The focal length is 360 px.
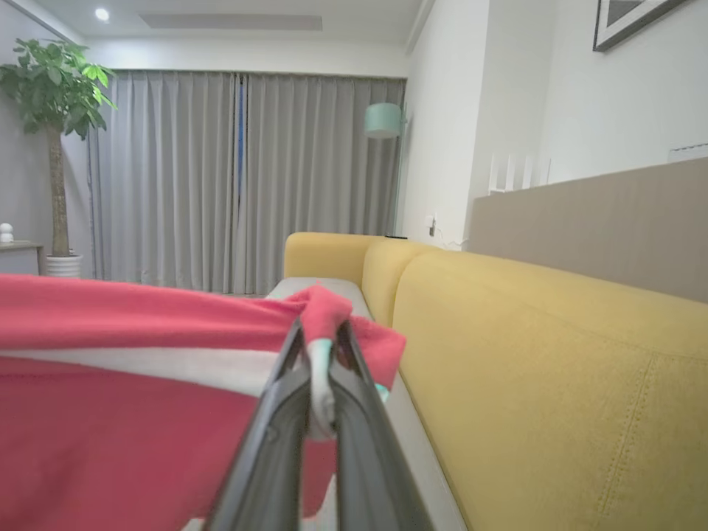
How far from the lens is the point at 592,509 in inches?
13.88

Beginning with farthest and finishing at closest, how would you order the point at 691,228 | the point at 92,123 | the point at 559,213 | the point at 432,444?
the point at 92,123 > the point at 559,213 > the point at 432,444 > the point at 691,228

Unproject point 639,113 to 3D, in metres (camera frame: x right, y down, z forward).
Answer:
(0.793, -0.421, 1.103)

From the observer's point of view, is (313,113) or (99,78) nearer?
(99,78)

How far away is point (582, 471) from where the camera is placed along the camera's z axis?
36.6 centimetres

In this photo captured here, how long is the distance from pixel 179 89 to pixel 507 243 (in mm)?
3219

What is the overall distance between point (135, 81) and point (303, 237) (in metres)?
2.221

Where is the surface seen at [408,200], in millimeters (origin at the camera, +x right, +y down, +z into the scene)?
(401, -475, 2810)

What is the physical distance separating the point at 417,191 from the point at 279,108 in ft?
5.192

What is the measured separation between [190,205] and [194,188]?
160mm

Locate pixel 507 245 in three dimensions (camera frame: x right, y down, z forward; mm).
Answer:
(501, -64, 1259)

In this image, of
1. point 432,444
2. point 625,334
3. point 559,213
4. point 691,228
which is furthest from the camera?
point 559,213

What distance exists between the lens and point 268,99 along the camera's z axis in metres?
3.288

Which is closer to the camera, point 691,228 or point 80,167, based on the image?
point 691,228

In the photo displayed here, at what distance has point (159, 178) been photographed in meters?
3.292

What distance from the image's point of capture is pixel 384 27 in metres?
2.998

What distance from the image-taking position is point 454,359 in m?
0.723

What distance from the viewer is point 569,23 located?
145.4 centimetres

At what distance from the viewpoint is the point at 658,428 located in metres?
0.336

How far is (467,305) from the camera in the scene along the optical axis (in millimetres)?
738

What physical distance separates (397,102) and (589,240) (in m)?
2.846

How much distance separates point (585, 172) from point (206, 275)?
3058 millimetres

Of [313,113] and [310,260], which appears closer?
[310,260]
